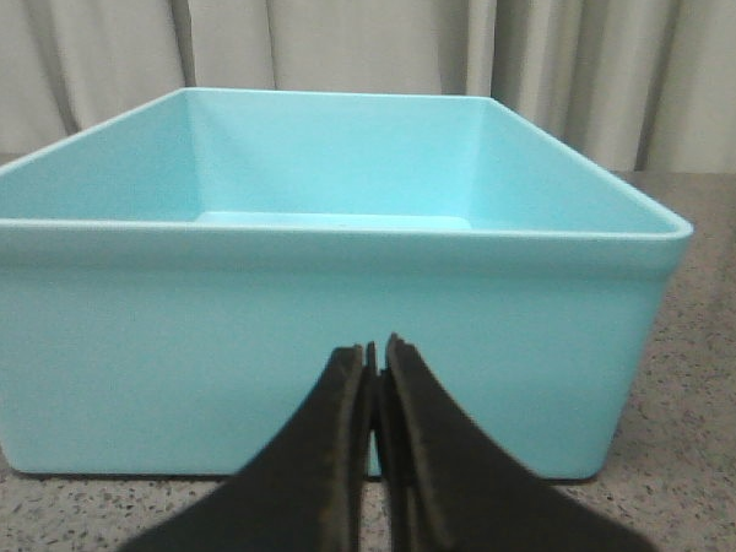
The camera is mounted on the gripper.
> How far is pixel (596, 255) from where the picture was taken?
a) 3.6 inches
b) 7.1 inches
b
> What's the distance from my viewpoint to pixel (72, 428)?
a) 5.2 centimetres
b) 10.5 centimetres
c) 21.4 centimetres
c
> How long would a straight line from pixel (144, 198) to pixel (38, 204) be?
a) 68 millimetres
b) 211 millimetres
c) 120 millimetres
c
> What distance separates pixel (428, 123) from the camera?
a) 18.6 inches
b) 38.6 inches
a
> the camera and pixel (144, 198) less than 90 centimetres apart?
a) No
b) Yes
b
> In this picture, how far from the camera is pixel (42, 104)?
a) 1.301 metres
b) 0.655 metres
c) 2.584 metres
b
